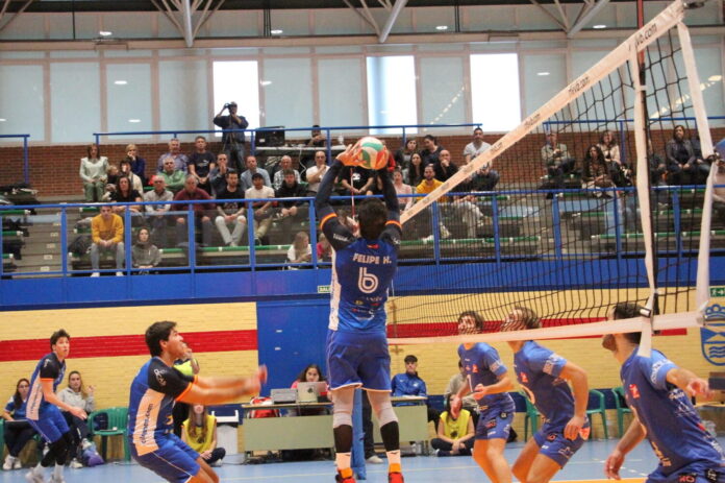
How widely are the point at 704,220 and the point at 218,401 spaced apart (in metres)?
3.63

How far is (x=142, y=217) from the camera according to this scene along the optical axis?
1662 cm

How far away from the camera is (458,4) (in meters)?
25.9

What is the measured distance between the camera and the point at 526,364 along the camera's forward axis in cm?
827

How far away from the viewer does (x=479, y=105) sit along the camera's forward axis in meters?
25.7

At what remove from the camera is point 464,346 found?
969 centimetres

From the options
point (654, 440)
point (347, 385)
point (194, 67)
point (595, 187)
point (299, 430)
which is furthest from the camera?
point (194, 67)

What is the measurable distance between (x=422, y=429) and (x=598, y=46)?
14.9 metres

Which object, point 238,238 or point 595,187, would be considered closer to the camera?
point 595,187

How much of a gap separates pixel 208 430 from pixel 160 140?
36.9 ft

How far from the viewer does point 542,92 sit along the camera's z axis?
25.8m

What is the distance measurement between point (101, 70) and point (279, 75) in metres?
4.90

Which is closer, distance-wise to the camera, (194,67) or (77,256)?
(77,256)

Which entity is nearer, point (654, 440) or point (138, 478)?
point (654, 440)

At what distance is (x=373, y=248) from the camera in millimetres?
6980

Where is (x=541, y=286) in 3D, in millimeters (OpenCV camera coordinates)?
(2828, 709, 14172)

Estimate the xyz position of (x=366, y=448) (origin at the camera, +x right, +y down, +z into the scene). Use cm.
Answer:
(6, 350, 1518)

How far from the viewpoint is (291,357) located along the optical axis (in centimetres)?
1733

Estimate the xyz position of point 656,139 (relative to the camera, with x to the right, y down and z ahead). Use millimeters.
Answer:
(7730, -2681, 23516)

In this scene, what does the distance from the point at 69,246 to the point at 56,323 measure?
1.56 metres

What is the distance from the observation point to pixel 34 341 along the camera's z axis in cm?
1709

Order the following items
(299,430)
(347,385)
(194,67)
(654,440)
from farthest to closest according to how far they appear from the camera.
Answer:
(194,67) > (299,430) > (347,385) > (654,440)

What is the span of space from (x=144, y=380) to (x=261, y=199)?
9.36 m
